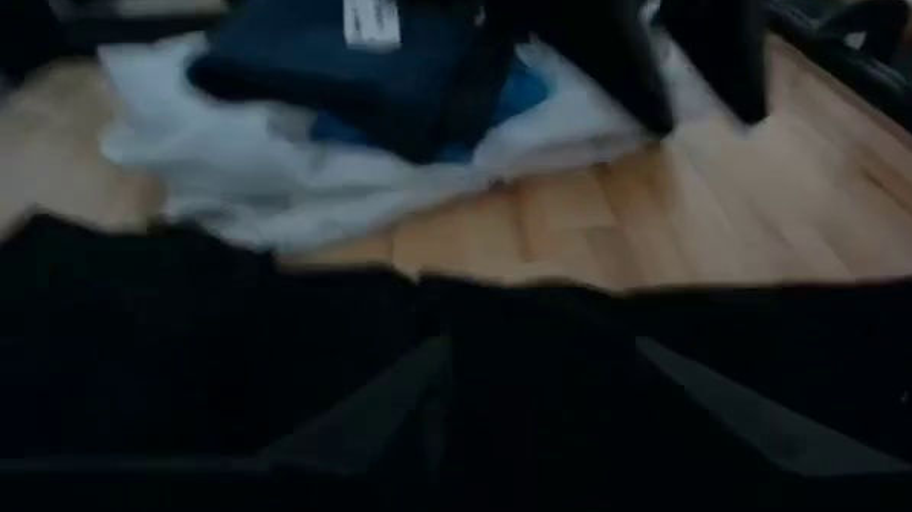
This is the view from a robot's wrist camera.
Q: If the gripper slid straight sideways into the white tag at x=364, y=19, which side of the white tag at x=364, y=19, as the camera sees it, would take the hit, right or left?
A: right
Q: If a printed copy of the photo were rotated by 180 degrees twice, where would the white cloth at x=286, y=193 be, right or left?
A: left
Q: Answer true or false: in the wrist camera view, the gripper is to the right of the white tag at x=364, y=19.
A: true
